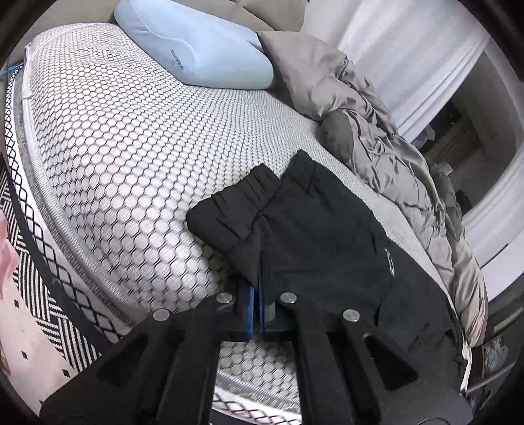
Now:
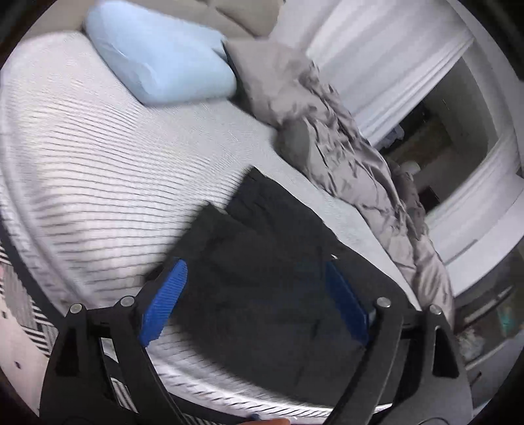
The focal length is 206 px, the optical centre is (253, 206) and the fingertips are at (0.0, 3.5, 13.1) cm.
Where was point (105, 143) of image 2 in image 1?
[143, 105]
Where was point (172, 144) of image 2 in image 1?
[216, 121]
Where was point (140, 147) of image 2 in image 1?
[183, 121]
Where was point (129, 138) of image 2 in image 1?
[170, 110]
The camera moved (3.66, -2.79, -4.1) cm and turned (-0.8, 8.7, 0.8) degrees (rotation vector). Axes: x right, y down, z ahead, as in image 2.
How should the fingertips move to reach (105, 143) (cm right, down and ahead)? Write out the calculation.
Match in image 1: (143, 105)
Lens distortion: significant, but it mostly cancels in the depth
Corrected for the turn = (143, 105) rotated by (0.8, -8.7, -0.8) degrees = (96, 93)
Shift in y = 93 - 143 = -50 px
Pixels from centre = 93 - 206 = -113 px
Depth = (focal length * move down - pixels from centre * move ahead) / shift = (206 * (-2.79) - (-113) * (-4.1)) / (-50) = (-574.74 - 463.3) / (-50) = -1038.04 / (-50) = 20.8 cm
Right of the camera: about -19.5 cm
Down from the camera: about -8.4 cm
From the fingertips = (right, down, depth) - fingertips = (-19.5, -8.4, 20.8) - (0.0, 3.5, 13.1) = (-19.5, -11.9, 7.7) cm
Would the fingertips close on that exact spot? no
